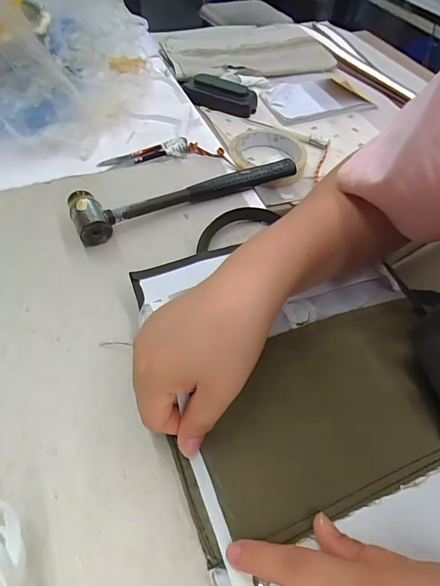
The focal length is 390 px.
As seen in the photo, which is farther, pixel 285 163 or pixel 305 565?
pixel 285 163

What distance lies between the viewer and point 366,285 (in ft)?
1.122

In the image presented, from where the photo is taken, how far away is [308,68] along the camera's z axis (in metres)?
0.650

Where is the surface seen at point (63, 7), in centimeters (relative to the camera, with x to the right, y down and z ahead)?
(-23.5, -42.8, 58.4)

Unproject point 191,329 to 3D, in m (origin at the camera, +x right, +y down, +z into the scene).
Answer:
(-0.016, 0.020, 0.215)

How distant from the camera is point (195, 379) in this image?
22.0 centimetres

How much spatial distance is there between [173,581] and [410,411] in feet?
0.611

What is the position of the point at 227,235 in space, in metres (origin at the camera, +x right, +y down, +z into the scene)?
(0.007, -0.055, 0.374)

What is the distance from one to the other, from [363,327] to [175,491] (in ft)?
0.612

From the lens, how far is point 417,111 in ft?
0.881

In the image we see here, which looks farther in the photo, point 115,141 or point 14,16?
point 115,141

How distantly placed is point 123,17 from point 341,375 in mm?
690

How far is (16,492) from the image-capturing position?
9.54 inches

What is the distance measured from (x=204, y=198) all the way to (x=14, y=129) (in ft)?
0.732

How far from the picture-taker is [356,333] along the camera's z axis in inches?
12.21

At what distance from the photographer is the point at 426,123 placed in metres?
0.221

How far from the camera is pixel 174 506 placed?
238 mm

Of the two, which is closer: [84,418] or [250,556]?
[250,556]

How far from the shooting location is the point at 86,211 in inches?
14.17

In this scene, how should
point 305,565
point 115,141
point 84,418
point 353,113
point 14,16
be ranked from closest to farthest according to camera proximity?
point 305,565
point 84,418
point 14,16
point 115,141
point 353,113

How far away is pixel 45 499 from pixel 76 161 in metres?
0.362

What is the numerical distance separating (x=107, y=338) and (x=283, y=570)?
19.5 centimetres

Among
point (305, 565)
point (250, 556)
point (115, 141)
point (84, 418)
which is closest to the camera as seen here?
point (305, 565)
